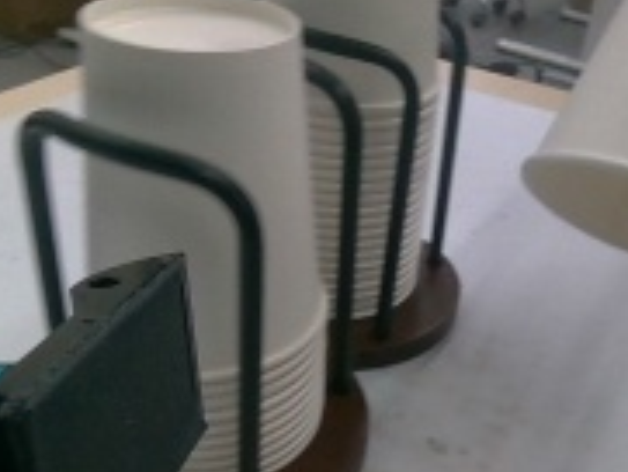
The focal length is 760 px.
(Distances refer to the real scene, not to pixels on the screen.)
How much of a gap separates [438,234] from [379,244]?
63 millimetres

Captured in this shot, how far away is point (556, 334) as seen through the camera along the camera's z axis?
0.34 metres

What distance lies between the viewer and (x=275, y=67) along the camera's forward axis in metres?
0.19

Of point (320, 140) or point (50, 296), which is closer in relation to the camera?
point (50, 296)

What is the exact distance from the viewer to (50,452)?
0.209 ft

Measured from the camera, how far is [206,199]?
0.20 m

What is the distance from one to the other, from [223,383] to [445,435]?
102 mm

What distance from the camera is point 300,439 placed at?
0.824 ft

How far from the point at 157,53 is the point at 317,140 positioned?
10.3 centimetres

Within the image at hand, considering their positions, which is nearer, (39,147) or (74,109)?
(39,147)

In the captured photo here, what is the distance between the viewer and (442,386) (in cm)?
30.3

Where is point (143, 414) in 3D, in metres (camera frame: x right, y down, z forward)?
(-0.017, 0.019, 0.081)

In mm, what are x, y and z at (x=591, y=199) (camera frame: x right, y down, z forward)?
(74, -10, 194)

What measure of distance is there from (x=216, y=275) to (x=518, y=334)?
177mm

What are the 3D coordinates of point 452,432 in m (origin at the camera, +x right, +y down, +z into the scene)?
(0.053, 0.075, 0.281)

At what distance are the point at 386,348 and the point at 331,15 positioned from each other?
0.13 metres

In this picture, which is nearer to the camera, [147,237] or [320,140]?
[147,237]

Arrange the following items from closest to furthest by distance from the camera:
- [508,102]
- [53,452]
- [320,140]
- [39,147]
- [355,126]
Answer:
[53,452] < [39,147] < [355,126] < [320,140] < [508,102]

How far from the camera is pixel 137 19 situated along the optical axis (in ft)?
0.69

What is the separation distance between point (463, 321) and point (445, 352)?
26mm

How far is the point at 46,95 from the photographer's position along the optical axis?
578 millimetres

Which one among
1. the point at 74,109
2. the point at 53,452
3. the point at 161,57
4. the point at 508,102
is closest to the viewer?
the point at 53,452

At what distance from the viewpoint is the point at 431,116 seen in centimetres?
29.2
